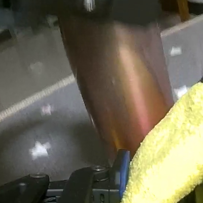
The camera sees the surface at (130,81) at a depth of 0.15 m.
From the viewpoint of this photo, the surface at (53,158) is 0.29 m away.
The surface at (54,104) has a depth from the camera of 0.39 m.
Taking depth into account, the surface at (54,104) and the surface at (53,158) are 0.11 m apart.
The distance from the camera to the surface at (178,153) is 0.09 m.
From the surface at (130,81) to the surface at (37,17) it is 0.07 m.
